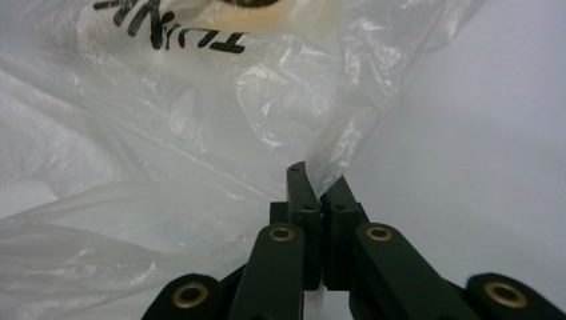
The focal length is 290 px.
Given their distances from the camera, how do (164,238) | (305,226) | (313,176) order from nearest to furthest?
(305,226)
(313,176)
(164,238)

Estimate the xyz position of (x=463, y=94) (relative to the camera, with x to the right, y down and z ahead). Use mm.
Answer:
(108, -39, 172)

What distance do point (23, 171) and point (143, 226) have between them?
0.322 ft

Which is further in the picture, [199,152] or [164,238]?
[199,152]

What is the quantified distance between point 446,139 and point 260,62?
4.61 inches

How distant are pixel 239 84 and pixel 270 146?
0.05 metres

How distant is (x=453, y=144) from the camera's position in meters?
0.16

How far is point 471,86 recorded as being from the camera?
0.17 metres

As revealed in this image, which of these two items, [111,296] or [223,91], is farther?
[223,91]

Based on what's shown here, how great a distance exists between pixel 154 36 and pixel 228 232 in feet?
0.51

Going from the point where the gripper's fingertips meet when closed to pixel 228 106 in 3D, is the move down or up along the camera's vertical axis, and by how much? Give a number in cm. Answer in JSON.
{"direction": "up", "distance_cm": 3.9}

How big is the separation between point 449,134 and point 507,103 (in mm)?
43

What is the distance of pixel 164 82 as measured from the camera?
0.19 metres

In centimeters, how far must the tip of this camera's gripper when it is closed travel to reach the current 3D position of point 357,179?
4.9

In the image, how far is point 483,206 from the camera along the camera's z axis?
138mm

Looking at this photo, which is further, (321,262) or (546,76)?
(546,76)

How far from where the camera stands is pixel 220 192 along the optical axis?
15.5cm

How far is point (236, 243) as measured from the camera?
0.13m

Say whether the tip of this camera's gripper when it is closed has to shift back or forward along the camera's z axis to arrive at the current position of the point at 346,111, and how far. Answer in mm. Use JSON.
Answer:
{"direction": "forward", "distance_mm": 44}

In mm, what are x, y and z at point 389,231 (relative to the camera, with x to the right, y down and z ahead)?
(25, 17, 67)

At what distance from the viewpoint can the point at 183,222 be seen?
0.484ft

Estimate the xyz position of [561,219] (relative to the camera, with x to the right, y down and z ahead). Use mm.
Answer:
(128, 27, 132)

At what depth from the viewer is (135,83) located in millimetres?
193

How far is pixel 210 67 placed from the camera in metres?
0.19

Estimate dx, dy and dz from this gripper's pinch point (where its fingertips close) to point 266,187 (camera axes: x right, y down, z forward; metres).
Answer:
(-0.017, 0.008, 0.037)

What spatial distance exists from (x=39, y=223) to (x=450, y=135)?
0.23 meters

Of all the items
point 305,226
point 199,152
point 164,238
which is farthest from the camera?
point 199,152
